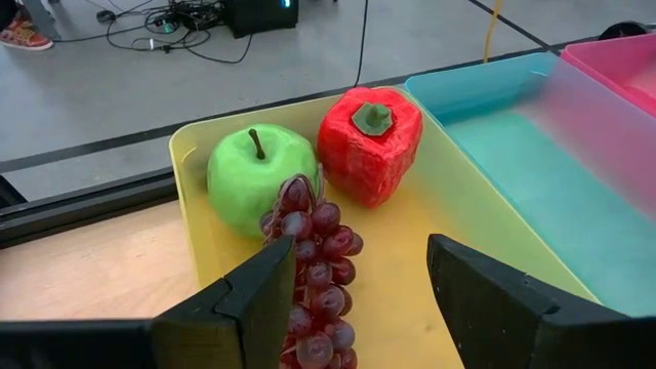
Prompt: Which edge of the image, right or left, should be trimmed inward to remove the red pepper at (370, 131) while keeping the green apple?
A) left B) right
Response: B

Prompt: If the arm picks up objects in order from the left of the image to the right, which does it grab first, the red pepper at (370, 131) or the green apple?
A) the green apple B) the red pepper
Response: A

